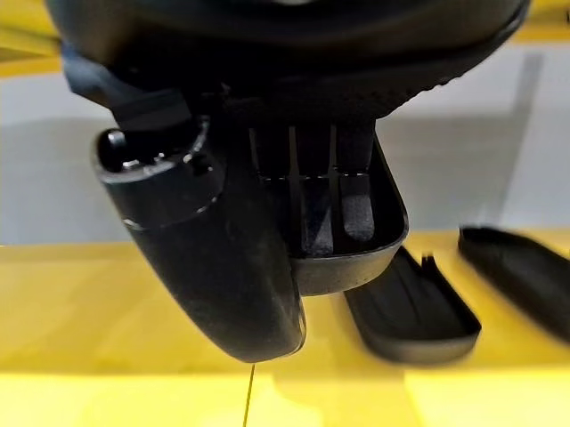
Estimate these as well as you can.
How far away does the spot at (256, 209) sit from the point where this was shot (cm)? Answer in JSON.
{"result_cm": 7.3}
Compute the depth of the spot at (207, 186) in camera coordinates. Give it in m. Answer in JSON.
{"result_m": 0.061}
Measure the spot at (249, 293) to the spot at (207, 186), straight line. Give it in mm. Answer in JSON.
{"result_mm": 32}
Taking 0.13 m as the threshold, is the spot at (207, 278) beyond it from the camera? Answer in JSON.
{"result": false}
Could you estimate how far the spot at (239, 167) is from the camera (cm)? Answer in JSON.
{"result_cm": 6.7}
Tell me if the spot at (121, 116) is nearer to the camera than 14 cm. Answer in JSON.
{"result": true}
